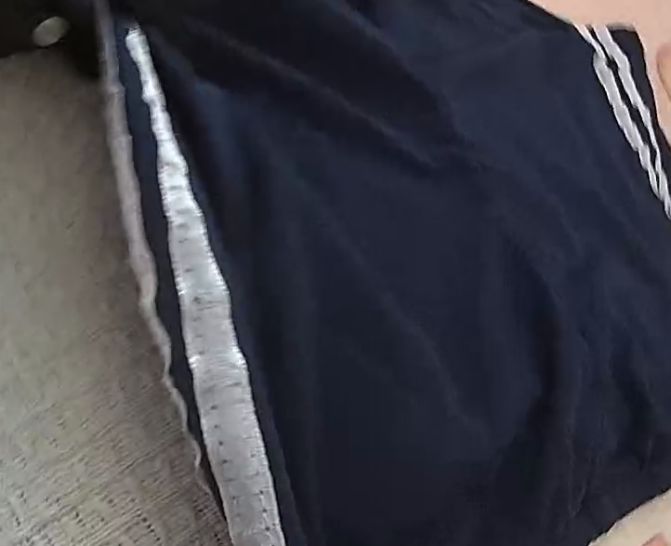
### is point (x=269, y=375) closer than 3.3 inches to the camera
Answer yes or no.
No

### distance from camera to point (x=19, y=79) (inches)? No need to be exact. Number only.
6

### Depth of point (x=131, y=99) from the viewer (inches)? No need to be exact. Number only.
5

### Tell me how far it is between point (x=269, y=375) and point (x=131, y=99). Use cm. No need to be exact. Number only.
8

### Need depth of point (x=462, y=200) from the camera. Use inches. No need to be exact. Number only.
8

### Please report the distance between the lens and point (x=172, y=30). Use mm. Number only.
168

